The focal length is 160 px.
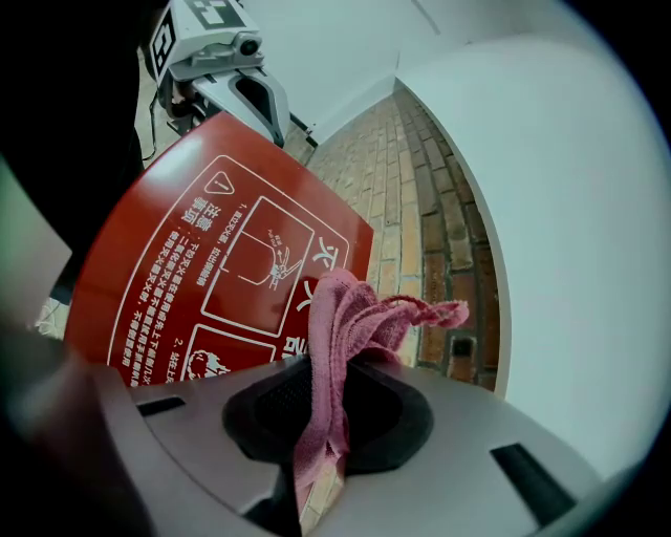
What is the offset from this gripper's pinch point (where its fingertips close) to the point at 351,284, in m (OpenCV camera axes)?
(0.021, -0.048, 0.004)

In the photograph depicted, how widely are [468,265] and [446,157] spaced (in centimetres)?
40.5

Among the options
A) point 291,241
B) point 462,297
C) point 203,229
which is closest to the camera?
point 203,229

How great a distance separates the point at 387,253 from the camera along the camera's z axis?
428 mm

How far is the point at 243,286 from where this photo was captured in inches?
3.31

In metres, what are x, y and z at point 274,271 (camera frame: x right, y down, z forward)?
(-0.037, -0.004, 0.098)

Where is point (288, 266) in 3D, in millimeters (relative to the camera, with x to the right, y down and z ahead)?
(-29, -7, 104)

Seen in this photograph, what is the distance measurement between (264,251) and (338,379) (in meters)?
0.091

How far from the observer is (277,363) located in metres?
0.085

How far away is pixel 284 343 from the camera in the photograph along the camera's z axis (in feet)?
0.313

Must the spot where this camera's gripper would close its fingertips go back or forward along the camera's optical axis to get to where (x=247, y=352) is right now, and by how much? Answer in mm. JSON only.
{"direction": "back", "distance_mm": 27}

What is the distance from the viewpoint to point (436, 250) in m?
0.329

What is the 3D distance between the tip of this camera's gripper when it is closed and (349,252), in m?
0.089

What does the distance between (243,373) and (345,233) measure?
0.434 feet

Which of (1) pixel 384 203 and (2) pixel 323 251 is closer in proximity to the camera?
(2) pixel 323 251

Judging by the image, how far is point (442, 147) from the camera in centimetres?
40.5

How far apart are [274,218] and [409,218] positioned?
43.1cm

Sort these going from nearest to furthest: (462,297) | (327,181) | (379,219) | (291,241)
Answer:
(291,241), (462,297), (379,219), (327,181)

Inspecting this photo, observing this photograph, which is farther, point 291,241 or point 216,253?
point 291,241

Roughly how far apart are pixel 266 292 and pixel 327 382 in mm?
65

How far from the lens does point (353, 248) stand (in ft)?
0.491

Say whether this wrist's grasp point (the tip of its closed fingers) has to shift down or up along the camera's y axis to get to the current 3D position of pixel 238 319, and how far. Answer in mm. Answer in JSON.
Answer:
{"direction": "up", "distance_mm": 30}

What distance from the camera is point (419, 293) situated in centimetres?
32.4

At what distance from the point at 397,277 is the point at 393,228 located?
0.536 feet

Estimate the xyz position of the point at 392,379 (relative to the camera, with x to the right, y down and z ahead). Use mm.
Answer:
(29, 48, 65)

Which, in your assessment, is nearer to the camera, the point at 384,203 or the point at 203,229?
the point at 203,229

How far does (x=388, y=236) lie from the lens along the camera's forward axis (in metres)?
0.448
